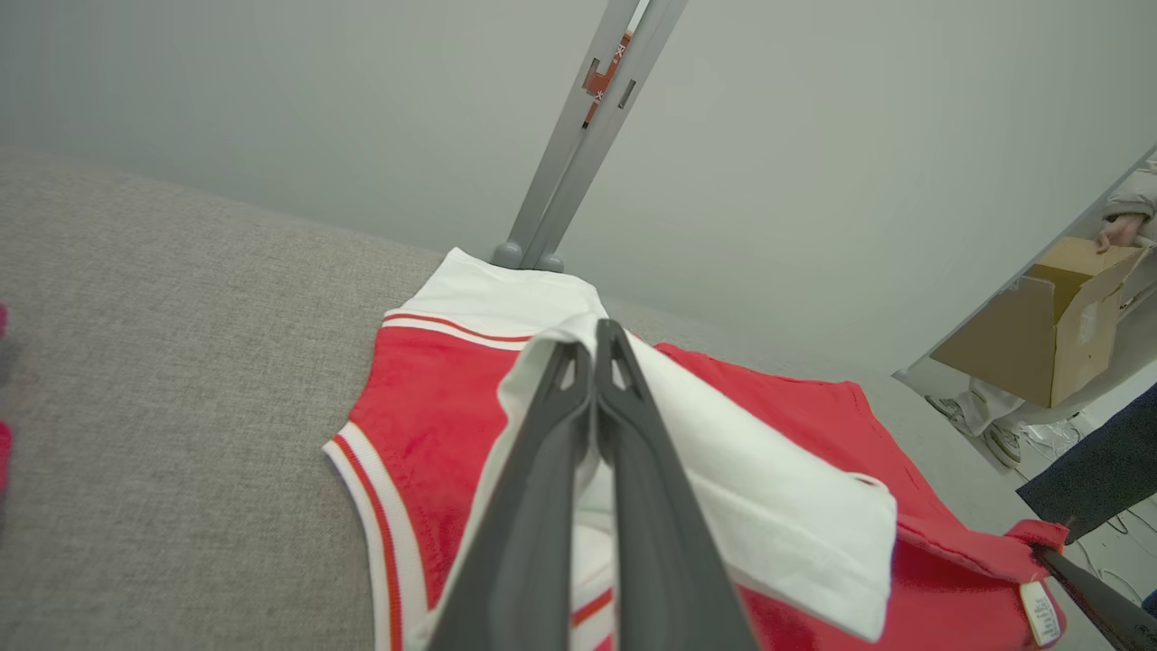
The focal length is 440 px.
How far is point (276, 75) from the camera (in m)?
0.445
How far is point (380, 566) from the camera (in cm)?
14.4
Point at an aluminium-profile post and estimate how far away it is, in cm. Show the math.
Position in the image: (578, 136)
Edges: (559, 117), (613, 142)
Size in pixels = sqrt((613 - 559)^2 + (142 - 117)^2) = 60 px
Actual size: about 7.5 cm
Distance = focal length * actual size / size in pixels = 440 * 7.5 / 60 = 55.0 cm
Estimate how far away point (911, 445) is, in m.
0.432
